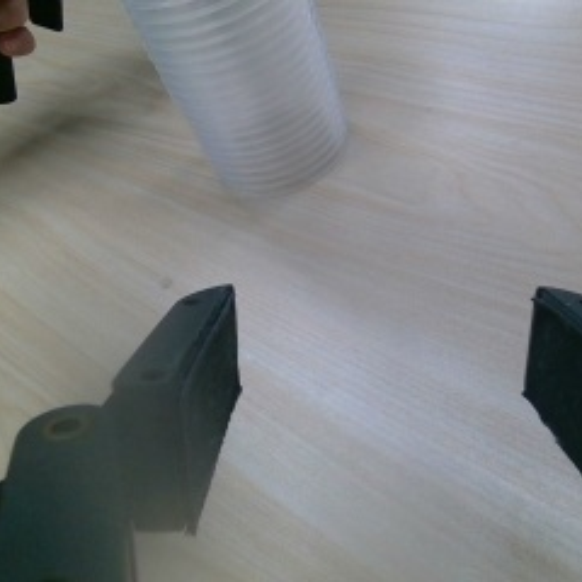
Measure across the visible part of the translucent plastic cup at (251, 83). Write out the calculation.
Real size ≈ 6.7 cm
Edges: (177, 104), (329, 62)
Size in the image = sqrt((329 - 177)^2 + (104 - 62)^2) = 158 px
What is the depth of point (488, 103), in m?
0.244
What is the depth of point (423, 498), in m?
0.149
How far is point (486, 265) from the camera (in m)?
0.190
